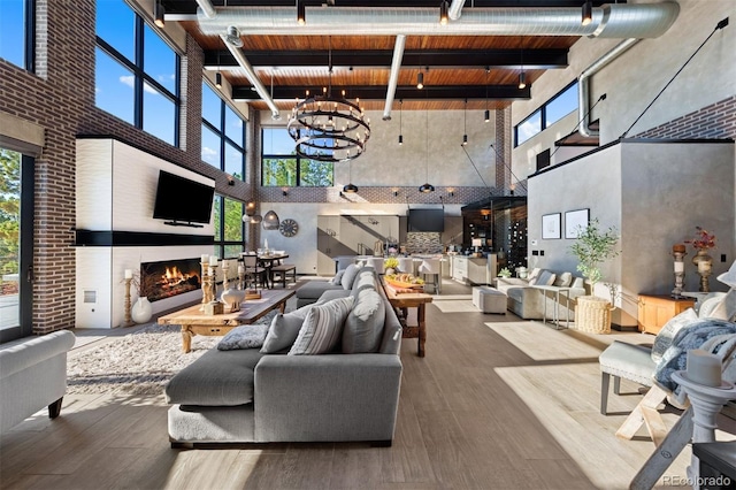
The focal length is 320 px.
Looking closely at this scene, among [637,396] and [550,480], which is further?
[637,396]

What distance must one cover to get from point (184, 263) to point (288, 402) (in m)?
5.89

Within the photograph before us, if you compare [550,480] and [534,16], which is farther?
[534,16]

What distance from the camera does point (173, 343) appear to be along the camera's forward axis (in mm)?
4133

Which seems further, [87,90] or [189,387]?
[87,90]

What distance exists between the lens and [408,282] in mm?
4535

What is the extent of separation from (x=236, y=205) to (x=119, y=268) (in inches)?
248

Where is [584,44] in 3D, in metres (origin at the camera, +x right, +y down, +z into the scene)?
(4.90, -4.54, 7.25)

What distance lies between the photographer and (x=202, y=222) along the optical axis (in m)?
7.39

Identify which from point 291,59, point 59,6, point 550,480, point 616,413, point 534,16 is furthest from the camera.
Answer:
point 291,59

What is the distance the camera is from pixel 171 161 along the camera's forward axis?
6332 millimetres

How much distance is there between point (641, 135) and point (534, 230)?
8.43ft

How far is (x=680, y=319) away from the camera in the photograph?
7.88ft

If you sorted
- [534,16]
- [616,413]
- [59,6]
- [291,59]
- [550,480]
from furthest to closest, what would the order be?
[291,59], [534,16], [59,6], [616,413], [550,480]

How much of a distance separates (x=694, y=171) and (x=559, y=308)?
2.75m

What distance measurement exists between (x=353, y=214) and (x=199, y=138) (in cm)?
573

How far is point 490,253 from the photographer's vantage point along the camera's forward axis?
32.0ft

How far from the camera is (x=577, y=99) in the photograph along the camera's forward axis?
761cm

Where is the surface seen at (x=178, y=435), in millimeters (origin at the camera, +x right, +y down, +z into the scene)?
(-1219, 1226, 2066)

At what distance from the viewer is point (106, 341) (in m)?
4.21

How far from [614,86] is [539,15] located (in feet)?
8.02

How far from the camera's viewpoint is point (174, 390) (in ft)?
6.59

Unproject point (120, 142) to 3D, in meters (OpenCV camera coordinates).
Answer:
(-3.86, -1.60, 5.00)
